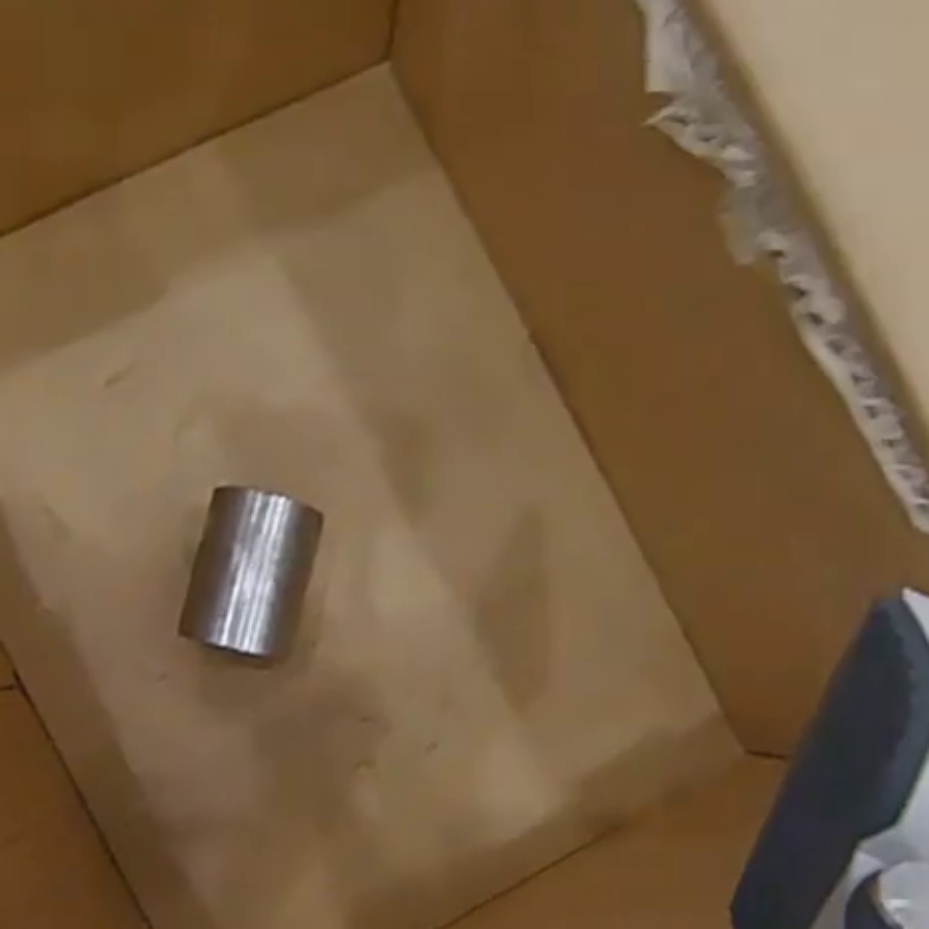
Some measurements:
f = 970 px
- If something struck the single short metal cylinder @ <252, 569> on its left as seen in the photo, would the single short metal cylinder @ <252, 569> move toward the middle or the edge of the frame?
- The middle.
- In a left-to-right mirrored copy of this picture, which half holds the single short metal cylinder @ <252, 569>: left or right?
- Right.
